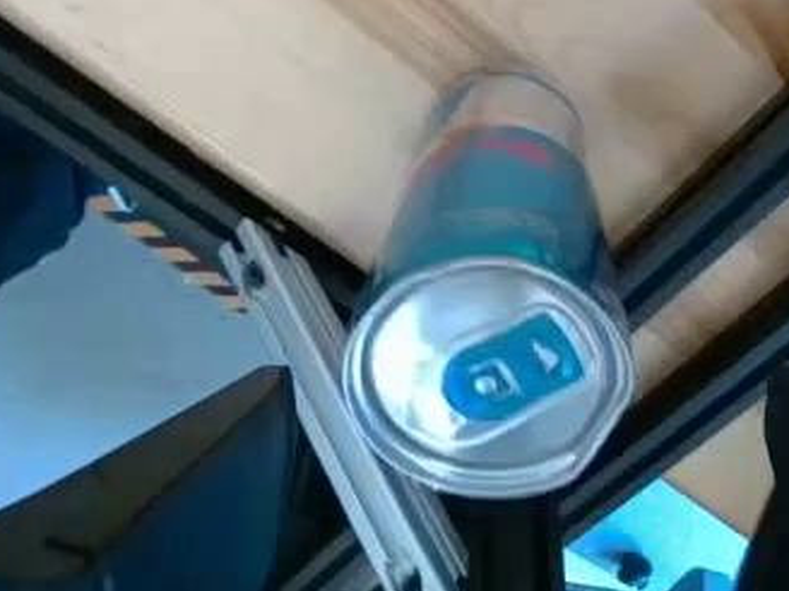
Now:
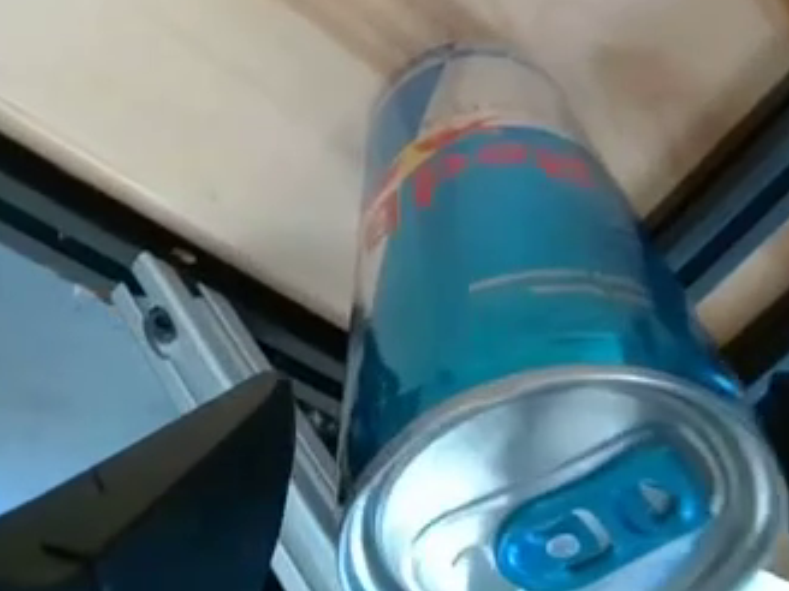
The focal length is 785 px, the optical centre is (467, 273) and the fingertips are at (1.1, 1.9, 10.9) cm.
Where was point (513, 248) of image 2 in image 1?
[481, 196]
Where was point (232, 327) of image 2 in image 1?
[307, 281]
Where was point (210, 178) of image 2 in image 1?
[301, 164]
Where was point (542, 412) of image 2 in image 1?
[475, 288]
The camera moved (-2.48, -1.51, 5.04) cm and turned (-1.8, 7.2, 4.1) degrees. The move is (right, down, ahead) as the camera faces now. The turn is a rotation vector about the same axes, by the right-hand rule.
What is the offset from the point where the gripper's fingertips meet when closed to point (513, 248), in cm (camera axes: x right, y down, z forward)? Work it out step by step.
Match in image 1: (481, 196)
Lens distortion: small
With the camera's turn undone = (481, 196) rotated by (1.8, -7.2, -4.1) degrees = (375, 173)
Parallax in x = 375 - 513 = -138 px
Pixels from centre = 375 - 467 = -92 px
Depth = (focal length * move right - pixels from centre * move ahead) / parallax = (785 * (-2.48) - (-92) * 5.04) / (-138) = (-1946.8 - (-463.68)) / (-138) = -1483.12 / (-138) = 10.7 cm
Right of the camera = (x - centre x) * depth / focal length = (513 - 467) * 10.7 / 785 = 0.6 cm
Down from the camera = (y - centre y) * depth / focal length = (248 - 273) * 10.7 / 785 = -0.3 cm
From the fingertips = (right, down, depth) - fingertips = (0.6, -0.3, 10.7) - (1.1, 1.9, 10.9) = (-0.5, -2.2, -0.2) cm
Would closing now pinch that exact spot? no
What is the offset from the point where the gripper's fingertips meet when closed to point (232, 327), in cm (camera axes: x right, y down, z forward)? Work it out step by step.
Match in image 1: (307, 281)
Lens distortion: small
With the camera's turn undone = (307, 281) rotated by (1.8, -7.2, -4.1) degrees = (201, 272)
Parallax in y = 272 - 327 = -55 px
Pixels from centre = 272 - 273 = -1 px
Depth = (focal length * move down - pixels from centre * move ahead) / parallax = (785 * (-1.51) - (-1) * 5.04) / (-55) = (-1185.35 - (-5.04)) / (-55) = -1180.31 / (-55) = 21.5 cm
Right of the camera = (x - centre x) * depth / focal length = (232 - 467) * 21.5 / 785 = -6.4 cm
Down from the camera = (y - centre y) * depth / focal length = (327 - 273) * 21.5 / 785 = 1.5 cm
From the fingertips = (right, down, depth) - fingertips = (-6.4, 1.5, 21.5) - (1.1, 1.9, 10.9) = (-7.5, -0.4, 10.6) cm
Would closing now pinch that exact spot? no
